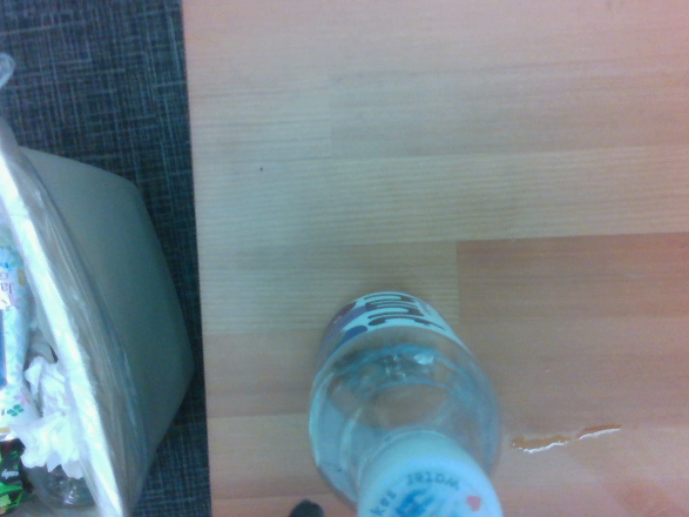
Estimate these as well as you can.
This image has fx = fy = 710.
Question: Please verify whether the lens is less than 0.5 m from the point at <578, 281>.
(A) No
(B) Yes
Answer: B

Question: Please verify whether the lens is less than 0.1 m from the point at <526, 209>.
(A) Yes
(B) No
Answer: B

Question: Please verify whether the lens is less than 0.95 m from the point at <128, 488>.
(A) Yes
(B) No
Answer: A

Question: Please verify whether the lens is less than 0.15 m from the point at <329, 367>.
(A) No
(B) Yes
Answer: A

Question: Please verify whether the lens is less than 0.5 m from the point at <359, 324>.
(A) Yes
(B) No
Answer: A

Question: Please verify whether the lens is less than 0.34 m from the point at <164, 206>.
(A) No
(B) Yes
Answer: A

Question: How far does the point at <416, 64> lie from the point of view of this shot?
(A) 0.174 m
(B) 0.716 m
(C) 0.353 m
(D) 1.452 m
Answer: C

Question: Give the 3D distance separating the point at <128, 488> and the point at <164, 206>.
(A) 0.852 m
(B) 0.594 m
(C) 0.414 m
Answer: C

